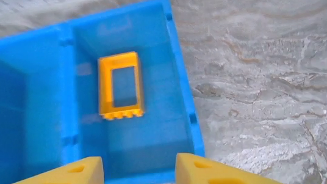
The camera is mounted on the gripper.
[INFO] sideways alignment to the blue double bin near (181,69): Right 5.4 cm.
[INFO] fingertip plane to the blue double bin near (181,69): 19.3 cm.
